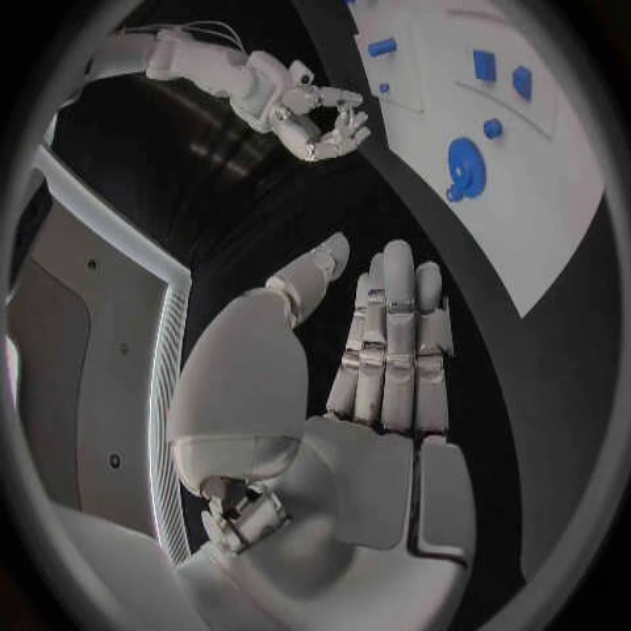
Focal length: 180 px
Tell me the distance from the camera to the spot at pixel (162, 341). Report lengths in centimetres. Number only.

108.2

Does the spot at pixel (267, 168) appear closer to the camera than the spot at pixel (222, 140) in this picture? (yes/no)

No.

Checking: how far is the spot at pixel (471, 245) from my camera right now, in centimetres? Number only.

19.8

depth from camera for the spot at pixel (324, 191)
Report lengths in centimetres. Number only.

91.9

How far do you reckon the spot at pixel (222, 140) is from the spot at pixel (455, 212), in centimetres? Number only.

127.7

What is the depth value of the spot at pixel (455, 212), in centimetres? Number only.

20.8

